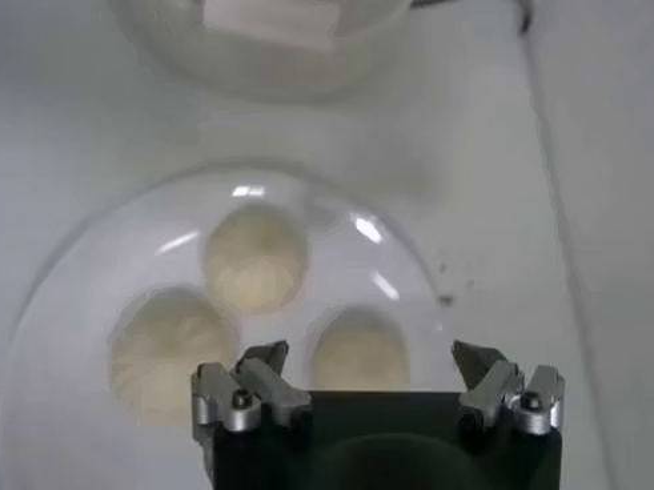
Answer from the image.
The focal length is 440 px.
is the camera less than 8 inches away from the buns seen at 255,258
no
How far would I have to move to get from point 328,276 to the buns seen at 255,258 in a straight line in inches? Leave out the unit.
2.4
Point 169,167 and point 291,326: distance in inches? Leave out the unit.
6.3
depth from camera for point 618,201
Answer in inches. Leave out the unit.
16.1
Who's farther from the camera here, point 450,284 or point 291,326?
point 450,284
